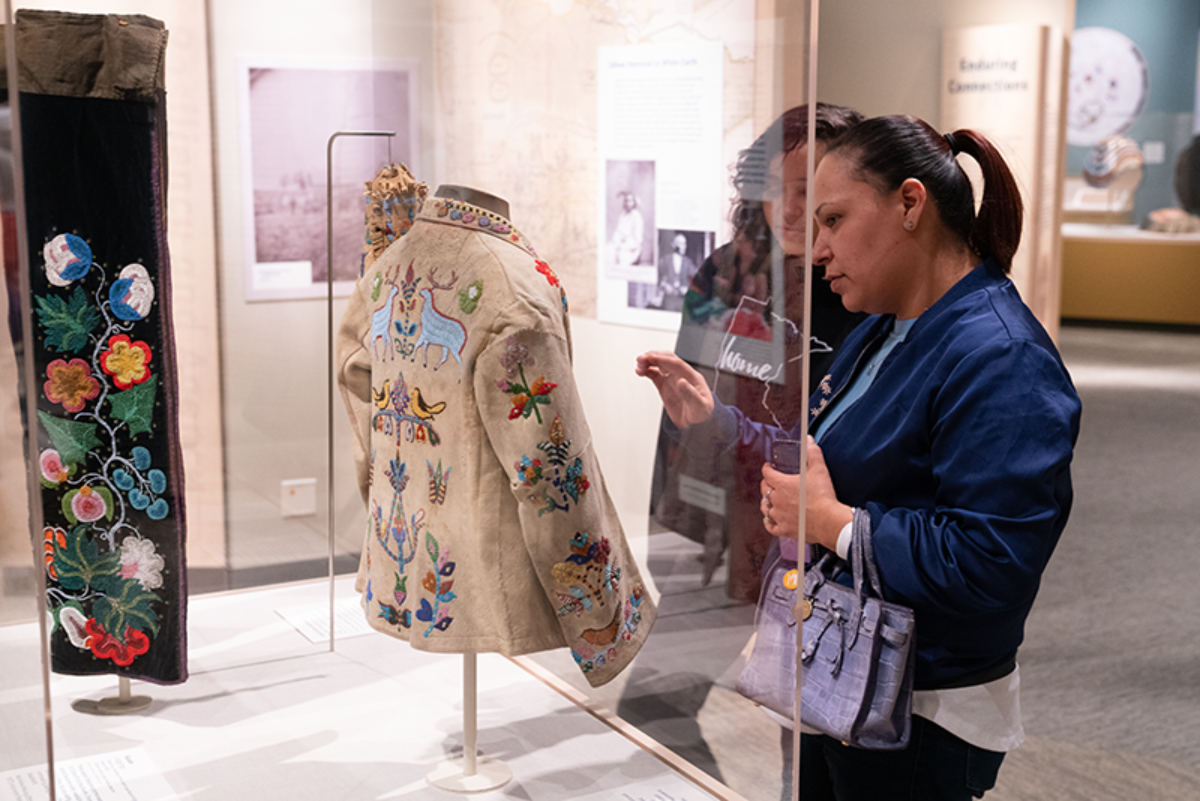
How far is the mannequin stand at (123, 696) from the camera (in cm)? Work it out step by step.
Endpoints: (129, 678), (100, 712)
Physical size ≈ 6.1 cm
Size in the image = √((129 - 100)² + (712 - 678)²) = 45 px
Focal length ≈ 1240 px
Depth = focal length · physical size / size in the image = 1240 · 6.1 / 45 = 168.1 cm
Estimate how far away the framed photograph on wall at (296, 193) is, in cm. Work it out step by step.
Endpoints: (321, 61), (321, 298)
Physical size ≈ 36.4 cm
Size in the image = 298 - 61 = 237 px
Depth = focal length · physical size / size in the image = 1240 · 36.4 / 237 = 190.4 cm
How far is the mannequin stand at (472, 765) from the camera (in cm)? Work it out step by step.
Endpoints: (475, 654), (435, 787)
Physical size ≈ 20.3 cm
Size in the image = √((475 - 435)² + (787 - 654)²) = 139 px
Depth = focal length · physical size / size in the image = 1240 · 20.3 / 139 = 181.1 cm
